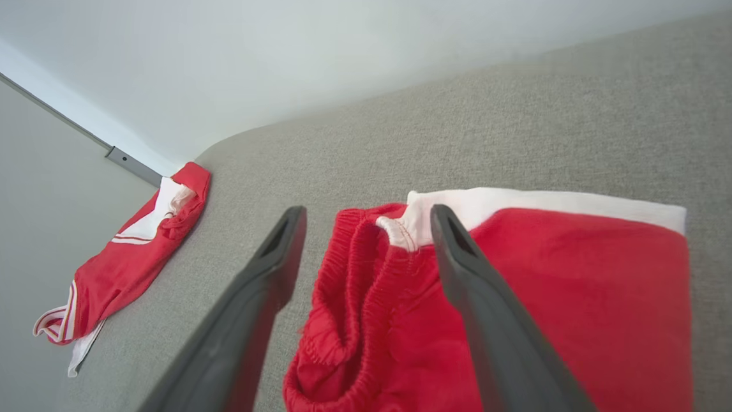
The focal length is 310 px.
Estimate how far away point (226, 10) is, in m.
0.472
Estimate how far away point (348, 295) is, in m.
0.153
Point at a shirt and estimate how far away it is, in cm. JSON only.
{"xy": [131, 252], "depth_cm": 40.0}
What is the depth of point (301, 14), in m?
0.440
